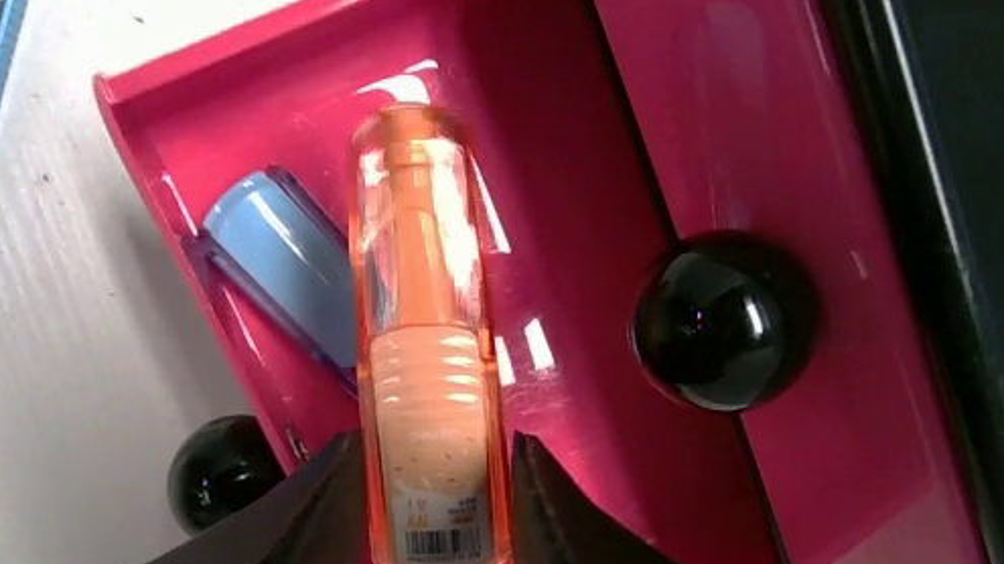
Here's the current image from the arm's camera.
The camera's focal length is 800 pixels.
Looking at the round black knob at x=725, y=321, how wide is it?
0.027 m
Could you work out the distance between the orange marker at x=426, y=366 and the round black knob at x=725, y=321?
0.050 m
